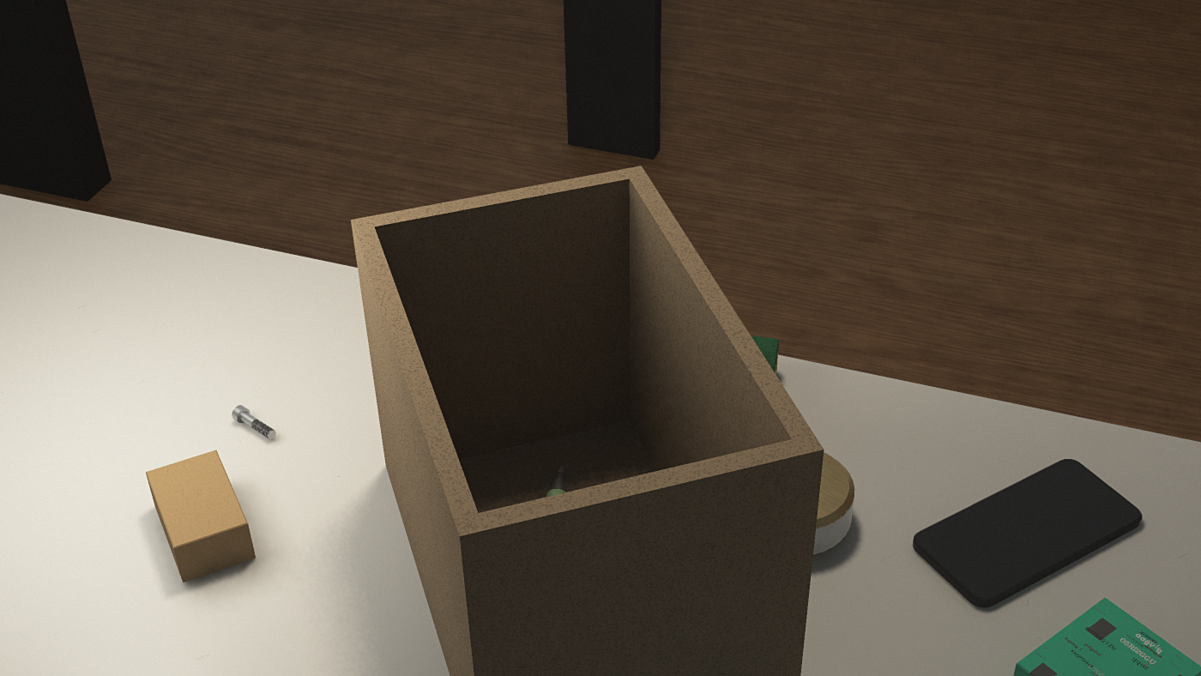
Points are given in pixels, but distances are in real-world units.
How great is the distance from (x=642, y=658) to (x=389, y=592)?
231 mm

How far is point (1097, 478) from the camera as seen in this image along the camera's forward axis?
3.594 feet

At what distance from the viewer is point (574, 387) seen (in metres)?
1.123

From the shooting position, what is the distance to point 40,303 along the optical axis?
1.293 meters

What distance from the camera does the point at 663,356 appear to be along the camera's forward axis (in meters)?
1.034

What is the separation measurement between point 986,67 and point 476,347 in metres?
2.481

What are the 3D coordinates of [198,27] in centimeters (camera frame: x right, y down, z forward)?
(-92.4, -71.5, 350.3)

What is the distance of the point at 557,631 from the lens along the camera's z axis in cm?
83.5

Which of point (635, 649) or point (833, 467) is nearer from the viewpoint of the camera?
point (635, 649)

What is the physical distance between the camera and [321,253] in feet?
9.153

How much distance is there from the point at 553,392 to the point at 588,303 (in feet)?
0.264

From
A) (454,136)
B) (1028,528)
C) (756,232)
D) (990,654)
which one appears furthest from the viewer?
(454,136)

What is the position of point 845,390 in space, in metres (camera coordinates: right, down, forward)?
(0.191, 0.041, 1.188)

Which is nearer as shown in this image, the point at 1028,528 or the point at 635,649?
the point at 635,649

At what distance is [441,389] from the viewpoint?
1.085 metres

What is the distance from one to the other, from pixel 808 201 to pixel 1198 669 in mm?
2017

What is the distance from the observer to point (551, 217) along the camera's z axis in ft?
3.361

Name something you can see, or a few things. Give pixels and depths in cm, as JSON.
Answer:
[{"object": "bolt", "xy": [252, 421], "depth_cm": 115.6}]
